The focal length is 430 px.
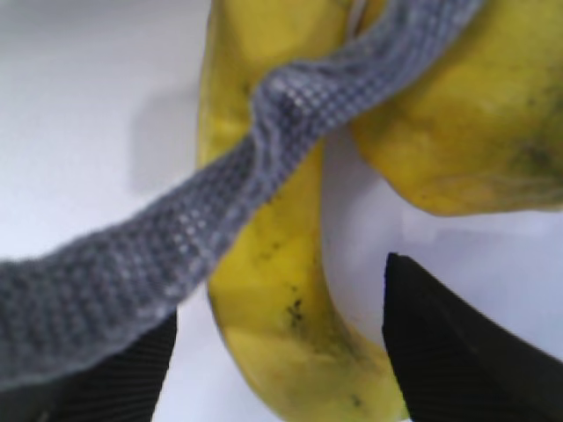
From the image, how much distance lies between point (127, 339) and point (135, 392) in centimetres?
1.3

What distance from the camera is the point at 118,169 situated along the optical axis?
0.141 m

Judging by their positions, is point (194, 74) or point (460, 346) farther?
point (194, 74)

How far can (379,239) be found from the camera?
0.165 metres

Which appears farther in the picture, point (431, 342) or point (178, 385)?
point (178, 385)

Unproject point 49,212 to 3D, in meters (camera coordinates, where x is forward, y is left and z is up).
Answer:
(0.141, 0.076, -0.006)

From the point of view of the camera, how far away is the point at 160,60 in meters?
0.135

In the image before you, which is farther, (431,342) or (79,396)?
(431,342)

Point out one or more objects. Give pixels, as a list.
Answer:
- banana (273, 289)
- pear (475, 113)

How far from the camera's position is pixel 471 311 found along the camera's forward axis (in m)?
0.089

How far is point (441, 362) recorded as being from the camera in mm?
85

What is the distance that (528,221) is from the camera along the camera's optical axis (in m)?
0.171

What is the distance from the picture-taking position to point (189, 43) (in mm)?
136

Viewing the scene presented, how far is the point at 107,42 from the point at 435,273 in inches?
5.57

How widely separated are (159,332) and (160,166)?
59 millimetres

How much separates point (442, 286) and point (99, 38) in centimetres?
11.8

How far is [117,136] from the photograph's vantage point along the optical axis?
138 mm

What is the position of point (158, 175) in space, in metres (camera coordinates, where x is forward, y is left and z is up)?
(0.143, 0.041, 0.006)
